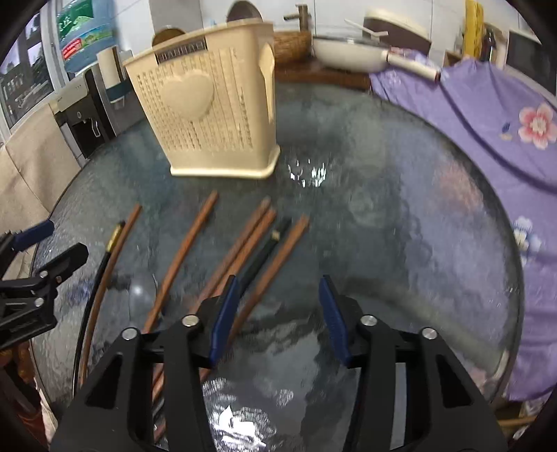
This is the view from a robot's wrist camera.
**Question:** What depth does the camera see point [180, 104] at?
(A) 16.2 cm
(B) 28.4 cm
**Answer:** A

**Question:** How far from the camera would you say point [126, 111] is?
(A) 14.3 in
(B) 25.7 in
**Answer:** B

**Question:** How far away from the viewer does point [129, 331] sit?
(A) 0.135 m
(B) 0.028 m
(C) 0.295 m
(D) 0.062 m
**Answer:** D

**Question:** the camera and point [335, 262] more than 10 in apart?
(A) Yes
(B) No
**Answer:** B

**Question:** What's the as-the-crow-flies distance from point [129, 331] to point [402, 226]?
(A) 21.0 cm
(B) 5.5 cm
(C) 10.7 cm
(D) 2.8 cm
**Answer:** A

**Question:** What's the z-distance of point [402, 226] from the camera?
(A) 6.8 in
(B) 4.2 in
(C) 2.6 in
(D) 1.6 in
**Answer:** A

